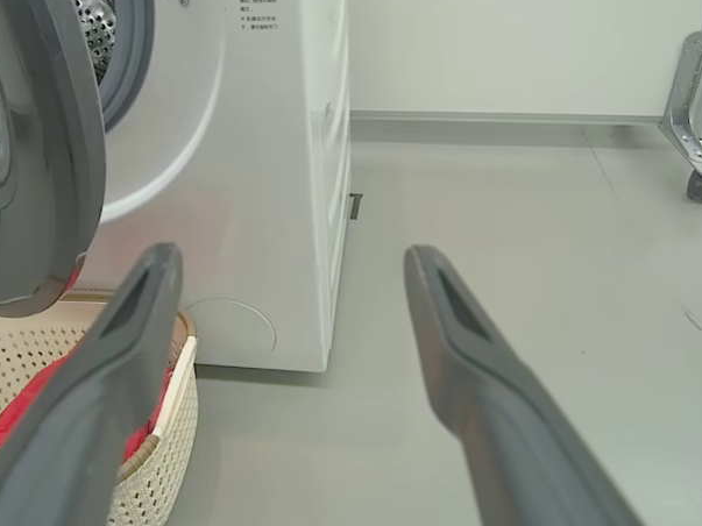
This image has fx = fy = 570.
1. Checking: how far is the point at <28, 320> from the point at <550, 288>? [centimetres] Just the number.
63.2
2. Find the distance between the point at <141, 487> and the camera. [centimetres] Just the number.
43.0
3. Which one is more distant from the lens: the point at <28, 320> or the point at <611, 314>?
point at <611, 314>
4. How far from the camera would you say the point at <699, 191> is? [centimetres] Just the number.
94.9
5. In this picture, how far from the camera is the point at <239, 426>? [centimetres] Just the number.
59.9
